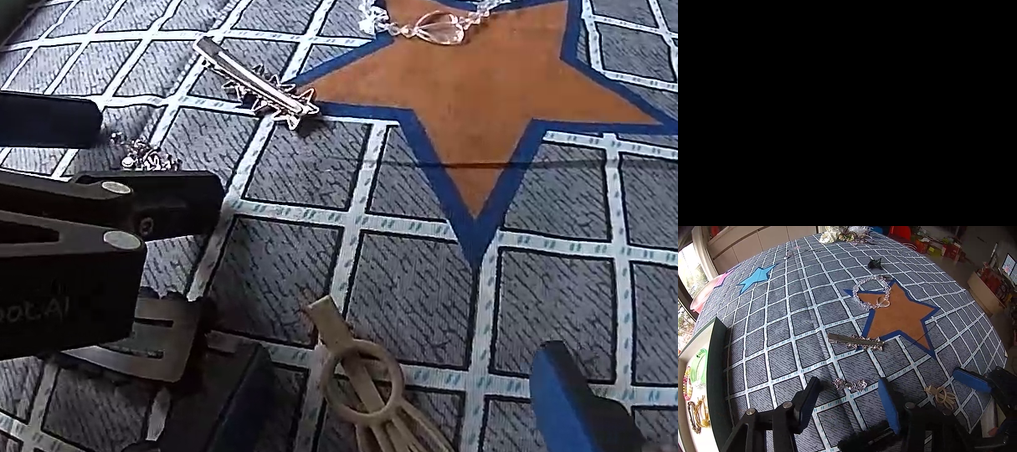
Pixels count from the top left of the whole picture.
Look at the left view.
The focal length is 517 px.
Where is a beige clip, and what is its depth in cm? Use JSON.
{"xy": [384, 411], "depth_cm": 11.6}
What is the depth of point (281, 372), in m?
0.125
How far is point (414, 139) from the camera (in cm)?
16.7
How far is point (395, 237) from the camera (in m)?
0.147
